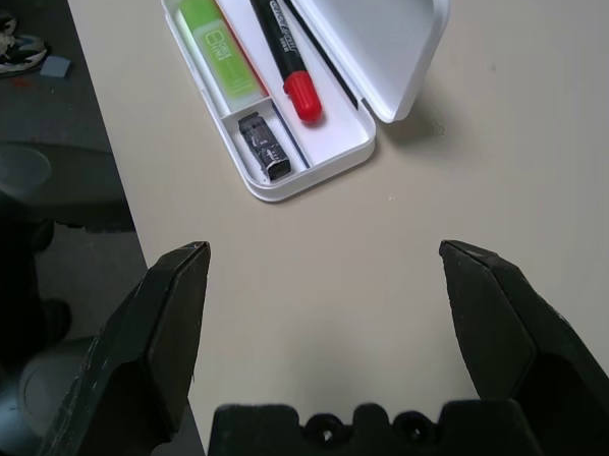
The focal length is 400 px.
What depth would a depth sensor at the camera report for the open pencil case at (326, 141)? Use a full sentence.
Measured from the camera, the open pencil case at (326, 141) is 0.252 meters away.
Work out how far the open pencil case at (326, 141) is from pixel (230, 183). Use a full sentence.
A string stretched from the open pencil case at (326, 141) to pixel (230, 183) would measure 0.065 meters.
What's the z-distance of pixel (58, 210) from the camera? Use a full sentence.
From the look of it, pixel (58, 210) is 0.424 meters from the camera.
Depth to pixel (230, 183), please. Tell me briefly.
The photo places pixel (230, 183) at a depth of 0.250 meters.
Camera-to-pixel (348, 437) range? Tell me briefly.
Along the camera's viewing axis, pixel (348, 437) is 0.061 meters out.
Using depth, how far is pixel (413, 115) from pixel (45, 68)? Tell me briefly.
Going straight from pixel (413, 115) to pixel (45, 68) covers 1.462 meters.
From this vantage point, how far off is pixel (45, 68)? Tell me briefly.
Looking through the camera, pixel (45, 68) is about 1.298 meters away.
